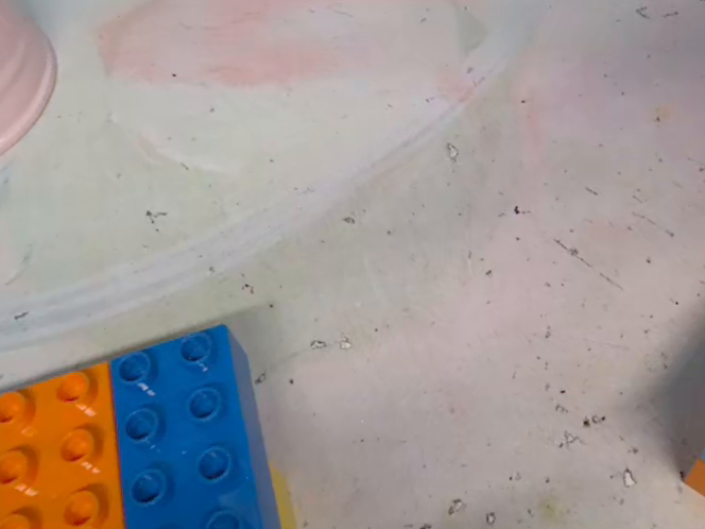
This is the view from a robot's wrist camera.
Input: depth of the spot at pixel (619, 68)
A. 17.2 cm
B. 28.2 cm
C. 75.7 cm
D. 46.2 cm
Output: B. 28.2 cm
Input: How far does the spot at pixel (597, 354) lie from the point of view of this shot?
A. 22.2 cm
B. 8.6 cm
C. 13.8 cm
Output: A. 22.2 cm
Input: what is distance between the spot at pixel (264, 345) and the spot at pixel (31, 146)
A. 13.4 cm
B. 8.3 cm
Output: A. 13.4 cm
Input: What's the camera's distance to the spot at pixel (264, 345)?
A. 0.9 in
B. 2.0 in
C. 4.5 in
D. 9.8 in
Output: D. 9.8 in
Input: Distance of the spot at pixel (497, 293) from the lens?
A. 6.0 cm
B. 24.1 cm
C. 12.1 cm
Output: B. 24.1 cm
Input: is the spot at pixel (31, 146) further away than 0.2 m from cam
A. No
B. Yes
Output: B. Yes
